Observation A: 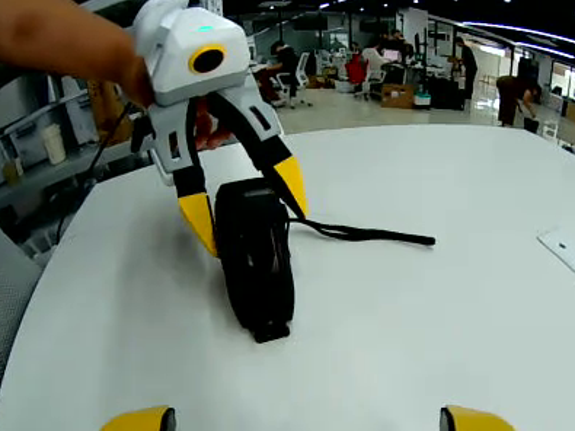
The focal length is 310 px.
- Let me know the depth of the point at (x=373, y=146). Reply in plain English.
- It's roughly 0.516m from the lens.
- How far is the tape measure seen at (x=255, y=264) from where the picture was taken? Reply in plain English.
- Roughly 0.186m.
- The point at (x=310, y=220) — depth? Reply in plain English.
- Roughly 0.295m.
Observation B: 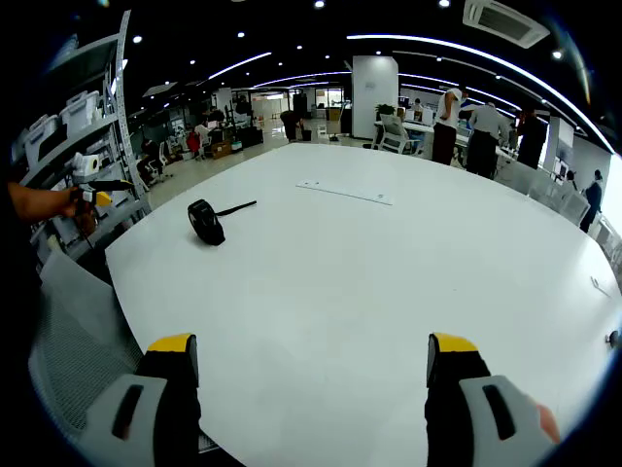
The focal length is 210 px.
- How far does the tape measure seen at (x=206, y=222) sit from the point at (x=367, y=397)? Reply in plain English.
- Approximately 0.409m.
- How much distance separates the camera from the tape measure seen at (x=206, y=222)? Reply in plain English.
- I'd estimate 0.382m.
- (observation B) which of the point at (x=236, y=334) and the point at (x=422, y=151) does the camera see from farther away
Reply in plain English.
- The point at (x=422, y=151) is more distant.
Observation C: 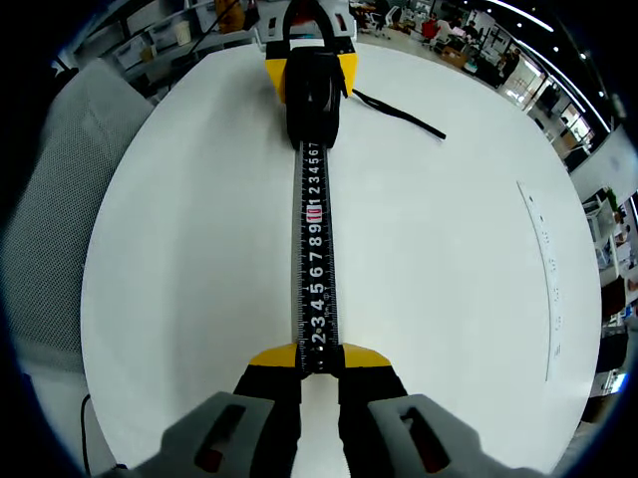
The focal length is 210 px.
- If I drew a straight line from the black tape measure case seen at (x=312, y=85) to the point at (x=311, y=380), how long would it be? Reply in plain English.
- About 0.205m apart.
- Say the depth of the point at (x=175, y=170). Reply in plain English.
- Depth: 0.161m.
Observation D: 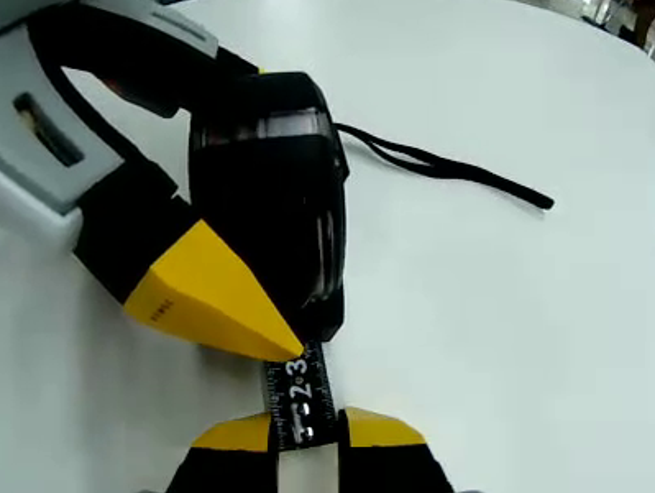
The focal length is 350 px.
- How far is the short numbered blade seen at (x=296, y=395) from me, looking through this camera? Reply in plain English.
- Close to 0.115m.
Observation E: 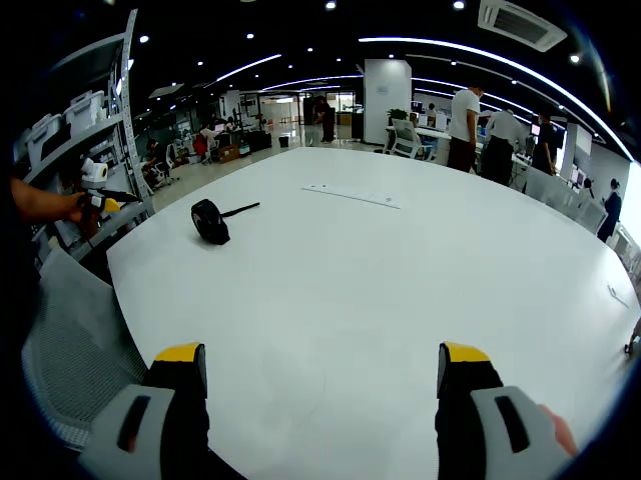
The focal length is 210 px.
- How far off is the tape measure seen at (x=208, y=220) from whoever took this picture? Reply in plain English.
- Depth: 0.380m.
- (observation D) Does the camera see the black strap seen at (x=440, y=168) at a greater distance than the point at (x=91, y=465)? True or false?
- true
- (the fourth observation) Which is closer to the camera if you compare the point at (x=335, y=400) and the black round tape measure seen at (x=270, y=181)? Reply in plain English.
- The black round tape measure seen at (x=270, y=181) is the nearer one.
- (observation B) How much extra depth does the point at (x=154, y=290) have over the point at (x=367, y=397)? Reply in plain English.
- Around 0.129m deeper.
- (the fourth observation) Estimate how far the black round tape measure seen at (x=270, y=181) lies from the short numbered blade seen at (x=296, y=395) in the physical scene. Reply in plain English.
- Around 0.075m.
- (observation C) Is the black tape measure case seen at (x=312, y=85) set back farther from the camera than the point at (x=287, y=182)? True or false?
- false
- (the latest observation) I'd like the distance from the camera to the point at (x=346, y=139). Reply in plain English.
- 5.313m, roughly.
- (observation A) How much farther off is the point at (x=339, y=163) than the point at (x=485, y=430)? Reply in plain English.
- Roughly 0.387m.
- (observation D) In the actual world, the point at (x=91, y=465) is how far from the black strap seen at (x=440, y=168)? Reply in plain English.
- Close to 0.230m.
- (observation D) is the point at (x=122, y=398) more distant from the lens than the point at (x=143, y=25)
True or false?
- true
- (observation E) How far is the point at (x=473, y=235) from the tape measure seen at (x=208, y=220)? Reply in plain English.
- About 0.583m.
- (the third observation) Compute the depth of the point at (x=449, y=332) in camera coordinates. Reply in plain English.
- It's 0.130m away.
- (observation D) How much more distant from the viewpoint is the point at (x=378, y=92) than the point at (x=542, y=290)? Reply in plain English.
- 0.072m, approximately.
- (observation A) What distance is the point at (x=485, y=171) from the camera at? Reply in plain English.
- Maybe 0.421m.
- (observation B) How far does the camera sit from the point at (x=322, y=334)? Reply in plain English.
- About 0.248m from the camera.
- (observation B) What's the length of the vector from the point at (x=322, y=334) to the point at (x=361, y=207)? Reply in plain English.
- 0.342m or so.
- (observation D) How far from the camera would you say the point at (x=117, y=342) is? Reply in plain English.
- The depth is 0.131m.
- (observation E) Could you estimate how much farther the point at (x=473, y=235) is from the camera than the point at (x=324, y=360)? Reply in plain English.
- by 0.188m
